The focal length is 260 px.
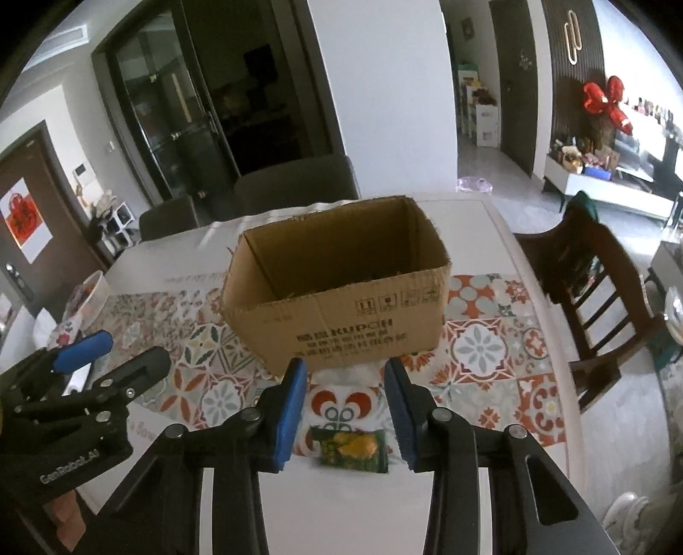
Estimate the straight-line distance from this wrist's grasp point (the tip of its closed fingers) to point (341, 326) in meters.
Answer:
0.14

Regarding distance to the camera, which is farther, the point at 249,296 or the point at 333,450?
the point at 249,296

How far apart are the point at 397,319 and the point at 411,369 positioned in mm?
92

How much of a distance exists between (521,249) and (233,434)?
0.52 metres

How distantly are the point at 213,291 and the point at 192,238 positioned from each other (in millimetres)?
343

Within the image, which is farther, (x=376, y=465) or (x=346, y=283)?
(x=346, y=283)

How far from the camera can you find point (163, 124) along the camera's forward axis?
117.8 cm

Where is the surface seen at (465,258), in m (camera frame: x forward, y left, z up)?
(0.428, -0.212, 0.062)

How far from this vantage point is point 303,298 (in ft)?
0.75

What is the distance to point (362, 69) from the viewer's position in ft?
2.91

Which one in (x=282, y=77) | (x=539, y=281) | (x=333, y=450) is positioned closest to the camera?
(x=333, y=450)

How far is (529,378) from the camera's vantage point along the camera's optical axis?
26.6 centimetres

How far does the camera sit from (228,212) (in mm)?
1710

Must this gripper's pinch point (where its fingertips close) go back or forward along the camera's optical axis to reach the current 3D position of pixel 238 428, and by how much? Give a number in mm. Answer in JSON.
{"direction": "back", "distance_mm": 61}

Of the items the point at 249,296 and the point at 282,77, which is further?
the point at 282,77

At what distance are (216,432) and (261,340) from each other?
0.700ft

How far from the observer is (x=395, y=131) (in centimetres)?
112.0

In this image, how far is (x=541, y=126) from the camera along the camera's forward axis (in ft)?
4.92

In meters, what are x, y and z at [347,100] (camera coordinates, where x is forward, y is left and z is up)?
(1.018, -0.008, 0.931)

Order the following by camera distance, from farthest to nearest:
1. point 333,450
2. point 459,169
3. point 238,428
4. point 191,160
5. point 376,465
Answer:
1. point 459,169
2. point 191,160
3. point 333,450
4. point 376,465
5. point 238,428

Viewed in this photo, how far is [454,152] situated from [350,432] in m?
1.38

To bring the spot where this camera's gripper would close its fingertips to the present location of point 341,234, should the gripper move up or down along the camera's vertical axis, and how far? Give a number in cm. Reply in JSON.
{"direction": "up", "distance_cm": 11.7}

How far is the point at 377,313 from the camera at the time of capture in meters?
0.25

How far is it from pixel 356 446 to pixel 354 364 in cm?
10.8

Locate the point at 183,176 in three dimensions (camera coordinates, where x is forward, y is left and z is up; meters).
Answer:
(1.506, 1.176, 0.849)

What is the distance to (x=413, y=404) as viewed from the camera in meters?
0.08

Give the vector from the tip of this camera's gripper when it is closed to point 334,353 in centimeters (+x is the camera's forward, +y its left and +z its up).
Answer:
(17.8, 1.4, -3.4)
